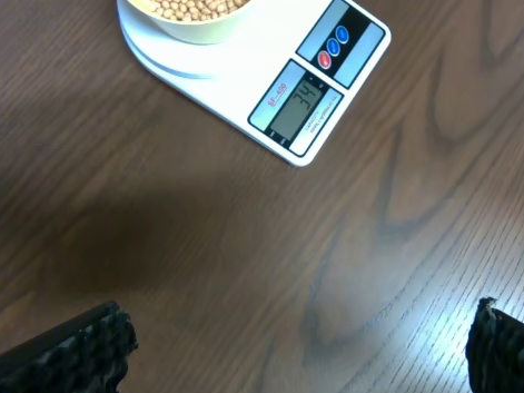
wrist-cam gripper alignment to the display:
right 0.001 metres, up 0.015 metres
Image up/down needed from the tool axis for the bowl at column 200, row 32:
up
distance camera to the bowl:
0.251 metres
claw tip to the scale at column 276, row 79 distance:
0.247 metres
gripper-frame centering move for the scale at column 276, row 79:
left 0.022 metres, up 0.031 metres
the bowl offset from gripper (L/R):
left 0.071 metres
